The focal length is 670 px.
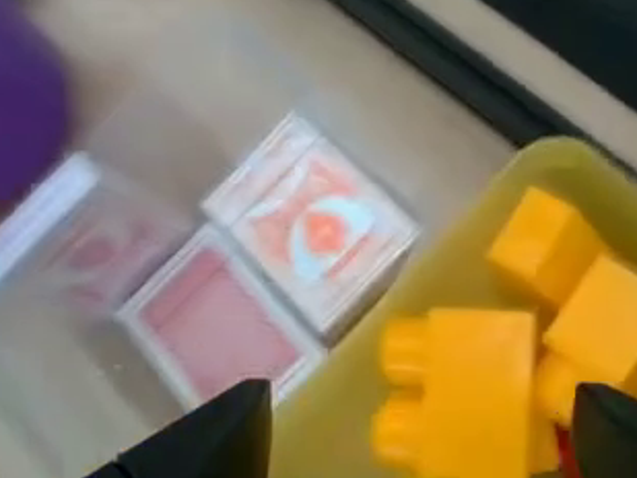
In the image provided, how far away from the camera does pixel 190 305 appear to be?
32.3 centimetres

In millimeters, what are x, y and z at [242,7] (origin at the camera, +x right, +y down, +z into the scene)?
(-41, -127, 383)

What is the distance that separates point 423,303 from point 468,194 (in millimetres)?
78

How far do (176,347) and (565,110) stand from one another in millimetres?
212

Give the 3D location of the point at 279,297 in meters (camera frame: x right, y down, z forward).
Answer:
(-0.018, 0.028, 0.310)

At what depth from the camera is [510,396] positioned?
22.5 cm

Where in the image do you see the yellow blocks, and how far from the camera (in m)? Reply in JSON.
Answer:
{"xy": [485, 392], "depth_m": 0.229}

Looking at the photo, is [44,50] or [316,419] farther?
[44,50]

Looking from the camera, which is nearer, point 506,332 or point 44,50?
point 506,332

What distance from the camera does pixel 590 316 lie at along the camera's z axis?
8.90 inches

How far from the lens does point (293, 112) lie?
35.1cm

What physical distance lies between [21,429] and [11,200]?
13.0 cm

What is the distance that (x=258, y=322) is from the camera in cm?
31.0

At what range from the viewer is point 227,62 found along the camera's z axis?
0.376 meters

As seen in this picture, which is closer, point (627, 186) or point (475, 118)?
point (627, 186)

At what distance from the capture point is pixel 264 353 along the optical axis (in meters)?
0.305

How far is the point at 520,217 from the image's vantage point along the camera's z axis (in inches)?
9.44

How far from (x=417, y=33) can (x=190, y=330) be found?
17.9 centimetres
